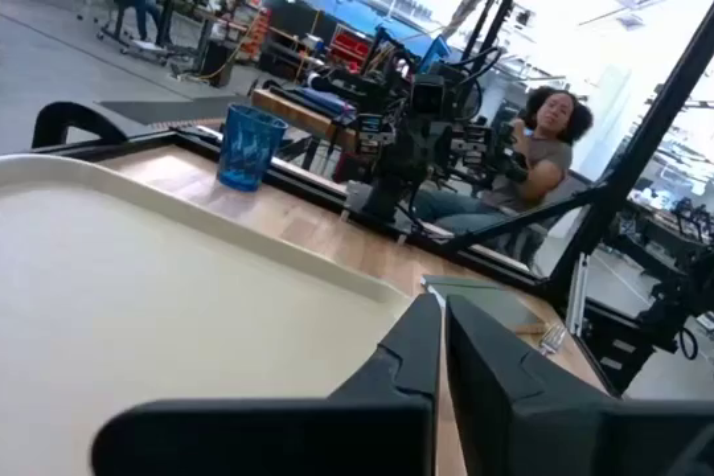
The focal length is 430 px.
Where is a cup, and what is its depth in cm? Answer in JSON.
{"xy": [255, 130], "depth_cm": 64.1}
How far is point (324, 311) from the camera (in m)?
0.459
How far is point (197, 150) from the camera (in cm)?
71.3
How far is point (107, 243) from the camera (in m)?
0.405
